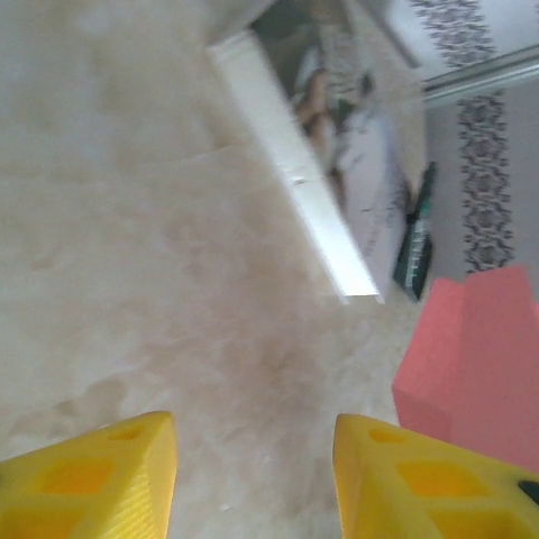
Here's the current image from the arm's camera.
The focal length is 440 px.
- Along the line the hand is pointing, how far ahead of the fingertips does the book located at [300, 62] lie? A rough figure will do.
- 29 centimetres
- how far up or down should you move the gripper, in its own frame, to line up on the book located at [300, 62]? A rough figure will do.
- 7 centimetres up
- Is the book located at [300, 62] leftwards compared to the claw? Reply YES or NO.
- NO
